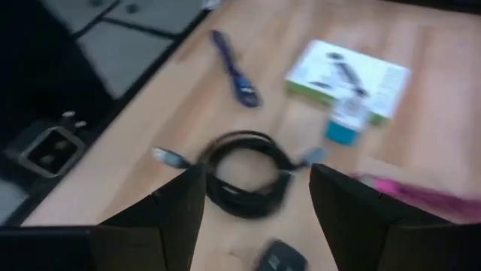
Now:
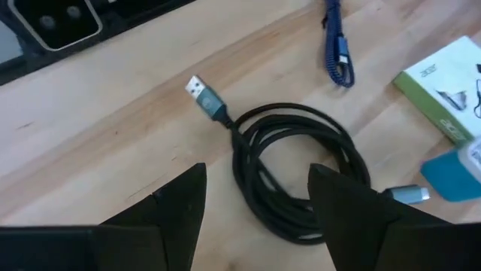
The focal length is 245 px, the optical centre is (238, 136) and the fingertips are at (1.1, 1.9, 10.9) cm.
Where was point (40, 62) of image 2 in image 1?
[49, 187]
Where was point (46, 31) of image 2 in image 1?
[48, 165]
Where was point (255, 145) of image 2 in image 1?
[213, 170]
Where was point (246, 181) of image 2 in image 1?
[214, 195]
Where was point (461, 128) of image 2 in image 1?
[330, 97]
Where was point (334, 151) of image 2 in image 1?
[265, 151]
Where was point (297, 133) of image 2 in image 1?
[238, 150]
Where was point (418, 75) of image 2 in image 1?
[297, 78]
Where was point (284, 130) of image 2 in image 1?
[229, 151]
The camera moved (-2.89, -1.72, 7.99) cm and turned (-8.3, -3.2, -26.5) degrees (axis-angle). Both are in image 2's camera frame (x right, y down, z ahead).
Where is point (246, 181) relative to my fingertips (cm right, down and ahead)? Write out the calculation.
Match in image 1: (214, 195)
Lens distortion: small
Without the rotation = (214, 195) rotated by (8.3, 3.2, 26.5) degrees = (212, 146)
Parallax in y = 146 − 181 = -35 px
Pixels from centre = 146 − 136 = 10 px
Depth = (focal length × move down − pixels from centre × move ahead) / parallax = (245 × (-1.72) − 10 × 7.99) / (-35) = (-421.4 − 79.9) / (-35) = -501.3 / (-35) = 14.3 cm
Right of the camera = (x − centre x) × depth / focal length = (246 − 238) × 14.3 / 245 = 0.5 cm
Down from the camera = (y − centre y) × depth / focal length = (181 − 136) × 14.3 / 245 = 2.6 cm
From the fingertips = (right, down, depth) − fingertips = (0.5, 2.6, 14.3) − (1.1, 1.9, 10.9) = (-0.6, 0.7, 3.4) cm
Is that point where the fingertips would close? no
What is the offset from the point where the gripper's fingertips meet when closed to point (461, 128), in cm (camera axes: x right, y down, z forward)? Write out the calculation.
Match in image 1: (330, 97)
Lens distortion: small
Without the rotation = (330, 97) rotated by (8.3, 3.2, 26.5) degrees = (364, 111)
Parallax in x = 364 − 461 = -97 px
Pixels from centre = 364 − 238 = 126 px
Depth = (focal length × move right − pixels from centre × move ahead) / parallax = (245 × (-2.89) − 126 × 7.99) / (-97) = (-708.05 − 1006.74) / (-97) = -1714.79 / (-97) = 17.7 cm
Right of the camera ≈ 16.3 cm
Down from the camera ≈ -0.6 cm
From the fingertips = (right, down, depth) − fingertips = (16.3, -0.6, 17.7) − (1.1, 1.9, 10.9) = (15.2, -2.5, 6.8) cm
Is that point where the fingertips would close? no
